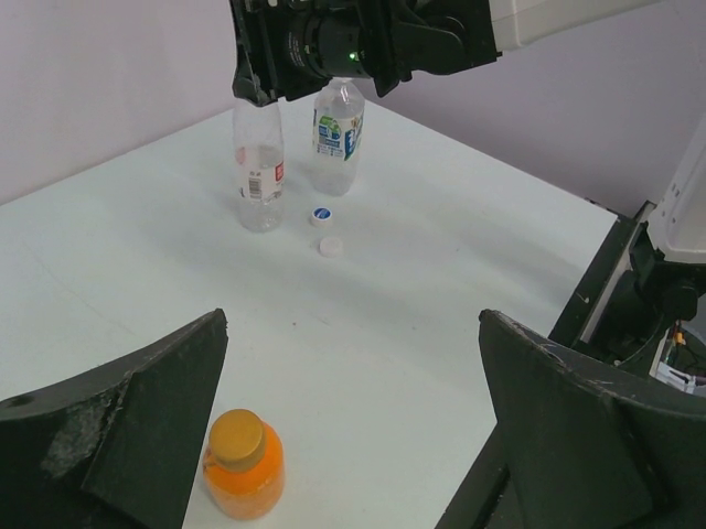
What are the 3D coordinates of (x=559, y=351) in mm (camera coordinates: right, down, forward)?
(49, 20, 104)

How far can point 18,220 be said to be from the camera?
0.597m

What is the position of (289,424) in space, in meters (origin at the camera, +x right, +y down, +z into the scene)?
(-0.069, 0.161, 0.441)

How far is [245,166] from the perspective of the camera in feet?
1.779

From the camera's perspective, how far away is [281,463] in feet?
1.142

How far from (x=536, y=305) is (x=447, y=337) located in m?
0.144

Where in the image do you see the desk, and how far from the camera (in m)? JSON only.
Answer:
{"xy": [463, 276], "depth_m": 0.602}

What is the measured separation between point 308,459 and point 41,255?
1.453ft

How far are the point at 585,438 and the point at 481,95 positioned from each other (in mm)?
866

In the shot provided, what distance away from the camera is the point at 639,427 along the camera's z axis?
0.065m

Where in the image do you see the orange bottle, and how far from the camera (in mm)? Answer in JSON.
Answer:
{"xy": [243, 479], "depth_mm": 323}

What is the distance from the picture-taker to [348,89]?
59.5 centimetres

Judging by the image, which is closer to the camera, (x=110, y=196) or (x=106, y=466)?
(x=106, y=466)

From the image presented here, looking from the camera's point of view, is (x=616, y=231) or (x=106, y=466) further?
(x=616, y=231)

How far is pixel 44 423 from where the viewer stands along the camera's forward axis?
0.062 metres

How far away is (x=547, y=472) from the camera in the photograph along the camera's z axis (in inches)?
3.81

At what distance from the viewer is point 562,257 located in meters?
0.647

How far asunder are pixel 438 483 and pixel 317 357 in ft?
0.599

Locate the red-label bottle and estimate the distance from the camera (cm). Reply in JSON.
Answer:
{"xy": [259, 176], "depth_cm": 55.1}

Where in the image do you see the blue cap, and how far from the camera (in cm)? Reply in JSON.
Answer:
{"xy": [321, 215], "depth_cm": 63.9}

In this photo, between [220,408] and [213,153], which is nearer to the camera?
[220,408]
